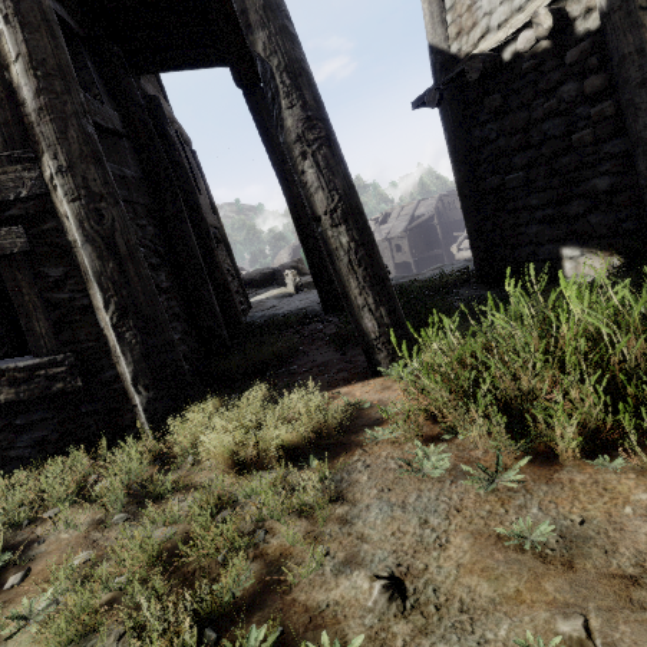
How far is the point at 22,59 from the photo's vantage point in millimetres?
3355

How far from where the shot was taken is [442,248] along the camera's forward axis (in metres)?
49.1

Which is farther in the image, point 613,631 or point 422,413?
point 422,413

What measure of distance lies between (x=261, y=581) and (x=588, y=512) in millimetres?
1263

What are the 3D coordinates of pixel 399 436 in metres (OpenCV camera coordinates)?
(0.40, 0.60, 2.67)

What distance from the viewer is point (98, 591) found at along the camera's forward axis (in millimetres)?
1887

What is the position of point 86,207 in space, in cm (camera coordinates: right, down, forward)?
(-196, -97, 355)

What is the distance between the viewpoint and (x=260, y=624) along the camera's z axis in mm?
1712

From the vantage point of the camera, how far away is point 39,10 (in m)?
3.41

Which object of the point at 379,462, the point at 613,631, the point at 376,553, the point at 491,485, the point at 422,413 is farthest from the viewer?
the point at 422,413

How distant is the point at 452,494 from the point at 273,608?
0.90 metres

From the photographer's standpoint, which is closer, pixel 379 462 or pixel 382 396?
pixel 379 462

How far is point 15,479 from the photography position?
3.72m

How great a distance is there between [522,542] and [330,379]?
2.57 meters

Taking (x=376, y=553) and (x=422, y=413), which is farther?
(x=422, y=413)

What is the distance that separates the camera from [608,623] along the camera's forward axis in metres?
1.45

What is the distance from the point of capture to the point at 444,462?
7.70 ft

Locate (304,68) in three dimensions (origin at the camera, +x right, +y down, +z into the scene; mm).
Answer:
(-163, -2153, 3616)

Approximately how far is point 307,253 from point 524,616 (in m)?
7.28

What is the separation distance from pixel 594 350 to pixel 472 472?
0.89m

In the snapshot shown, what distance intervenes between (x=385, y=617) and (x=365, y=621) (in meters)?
0.07

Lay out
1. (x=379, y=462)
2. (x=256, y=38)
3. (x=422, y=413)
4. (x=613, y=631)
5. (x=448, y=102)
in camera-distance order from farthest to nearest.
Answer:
(x=448, y=102) > (x=256, y=38) > (x=422, y=413) > (x=379, y=462) > (x=613, y=631)

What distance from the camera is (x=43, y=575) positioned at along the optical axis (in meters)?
2.30
